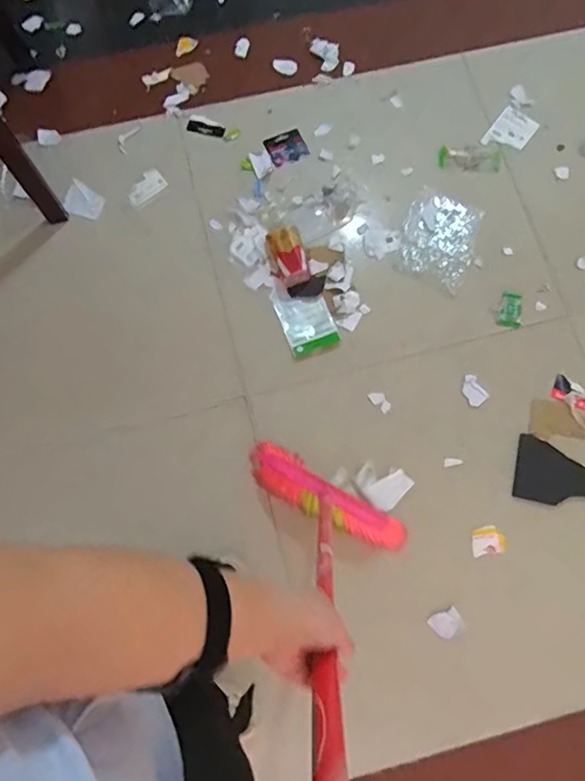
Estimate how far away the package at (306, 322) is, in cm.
122.7
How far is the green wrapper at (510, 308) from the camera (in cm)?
122.7
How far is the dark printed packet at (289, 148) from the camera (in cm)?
131.8
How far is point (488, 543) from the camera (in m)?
1.103
